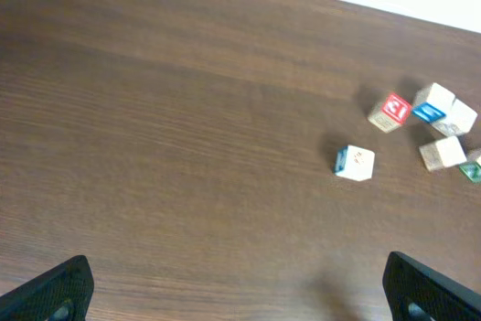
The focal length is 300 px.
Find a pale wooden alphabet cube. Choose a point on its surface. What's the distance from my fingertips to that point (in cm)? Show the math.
Where the fingertips would meet: at (236, 270), depth ≈ 9.5 cm
Pale wooden alphabet cube: at (443, 155), depth ≈ 34.6 cm
Forward = object depth - fingertip depth = 34.6 - 9.5 = 25.1 cm
Right of the fingertips ≈ 24.1 cm
Down from the fingertips ≈ -4.6 cm
Total distance = √(forward² + right² + down²) = √(25.1² + 24.1² + (-4.6)²) = 35.1 cm
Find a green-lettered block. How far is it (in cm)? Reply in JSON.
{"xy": [475, 174], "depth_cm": 36.2}
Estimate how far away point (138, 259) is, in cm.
31.3
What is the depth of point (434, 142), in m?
0.350
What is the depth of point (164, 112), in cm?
34.9
